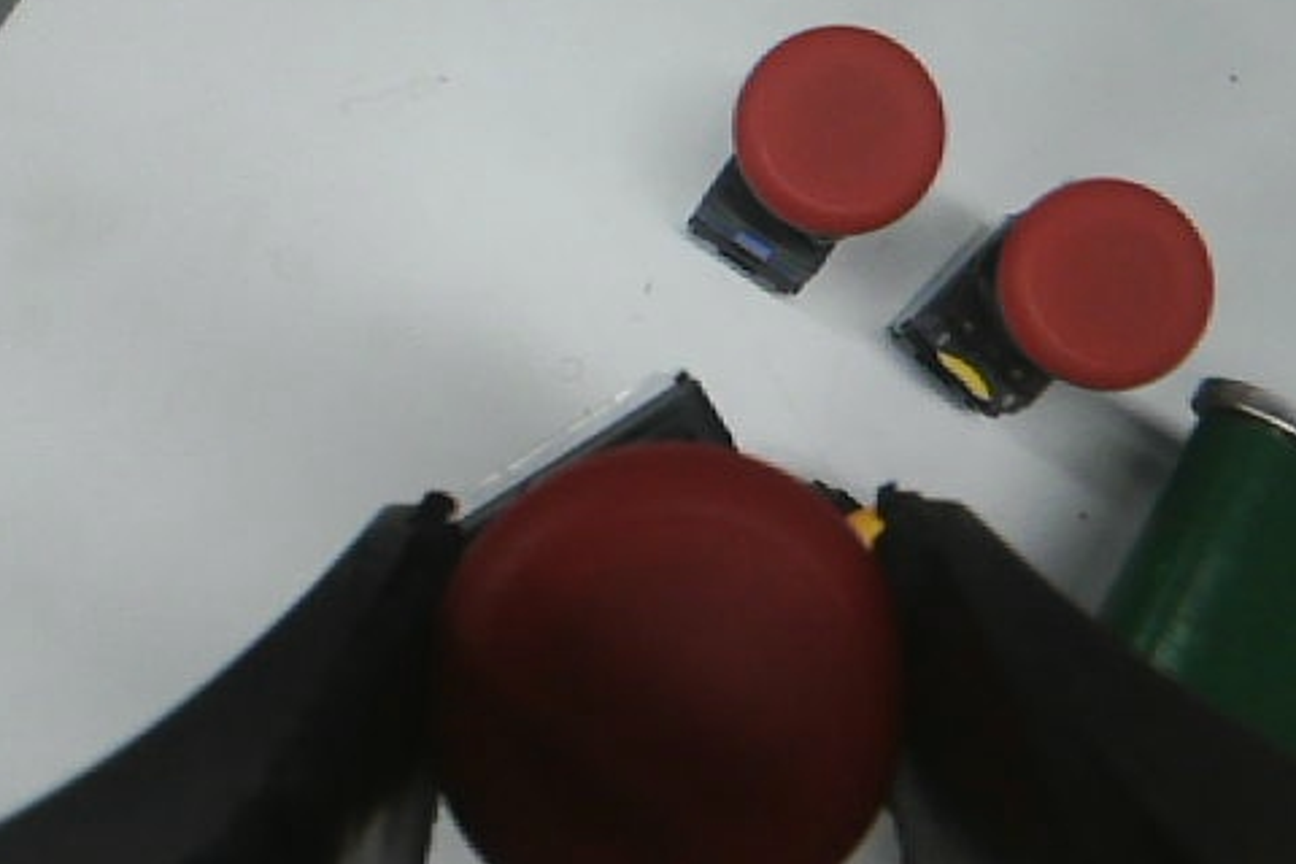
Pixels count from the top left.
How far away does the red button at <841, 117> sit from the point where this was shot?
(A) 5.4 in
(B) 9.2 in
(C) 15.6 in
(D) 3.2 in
B

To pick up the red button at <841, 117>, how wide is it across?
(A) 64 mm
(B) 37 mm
B

